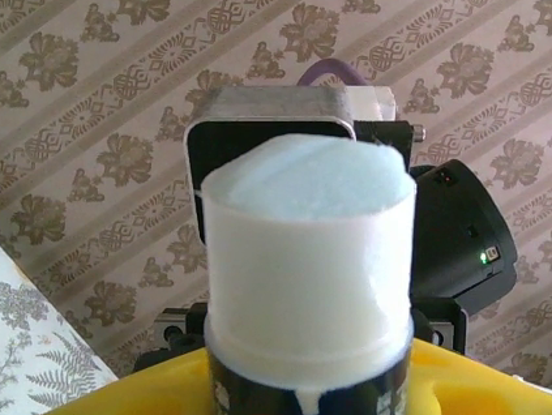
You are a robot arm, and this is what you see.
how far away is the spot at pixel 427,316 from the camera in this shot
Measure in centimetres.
16.3 centimetres
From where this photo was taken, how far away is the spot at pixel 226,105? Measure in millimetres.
130 millimetres
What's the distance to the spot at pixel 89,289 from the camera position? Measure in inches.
26.6 inches
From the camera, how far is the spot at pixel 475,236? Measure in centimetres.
21.6 centimetres
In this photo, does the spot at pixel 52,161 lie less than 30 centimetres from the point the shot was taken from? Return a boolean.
false
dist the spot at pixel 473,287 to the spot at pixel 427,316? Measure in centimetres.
7.8 centimetres
